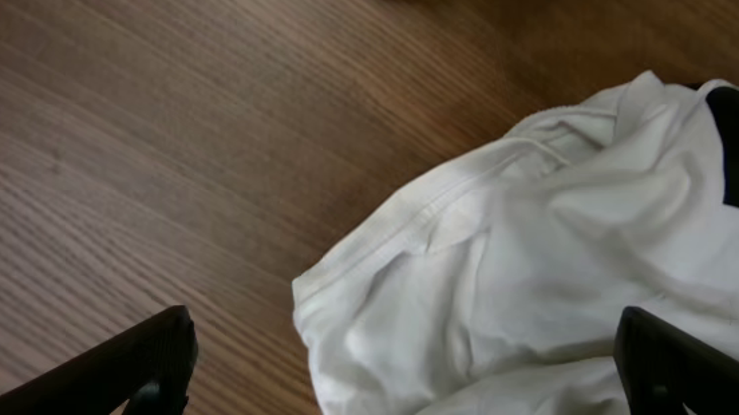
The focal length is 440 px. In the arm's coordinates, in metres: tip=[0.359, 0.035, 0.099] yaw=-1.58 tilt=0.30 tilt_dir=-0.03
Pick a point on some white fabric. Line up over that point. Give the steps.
White fabric: pixel (570, 225)
Spot straight below the gripper: (405, 215)
Offset right in the image ~ 0.072 m
Offset up in the image ~ -0.002 m
Image right, in the arm's axes = (cos(yaw), sin(yaw)) = (cos(-1.58), sin(-1.58)) = (-0.009, -1.000)
Image up, in the arm's axes = (-sin(yaw), cos(yaw)) = (1.000, -0.009)
Move = offset right * image right + offset up * image up = 0.072 * (-0.009, -1.000) + (-0.002) * (1.000, -0.009) = (-0.003, -0.072) m
Goal = tip + move = (0.359, 0.035) + (-0.003, -0.072) = (0.356, -0.037) m
Length of the move = sqrt((-0.003)**2 + (-0.072)**2) = 0.072 m
Already lined up (within 0.02 m)? 0.072 >= 0.02, so no
